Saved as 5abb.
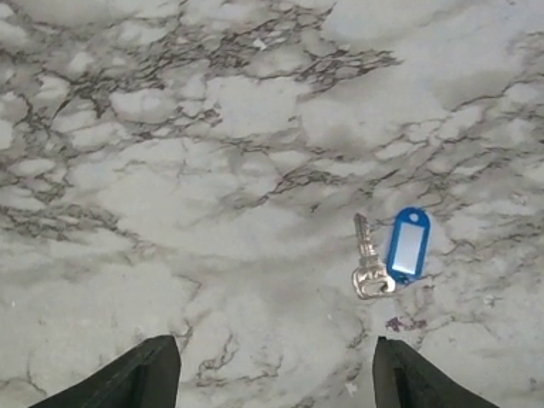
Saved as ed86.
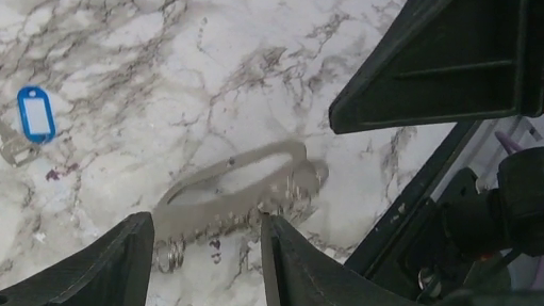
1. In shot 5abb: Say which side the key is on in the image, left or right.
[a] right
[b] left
a
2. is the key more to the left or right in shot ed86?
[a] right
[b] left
b
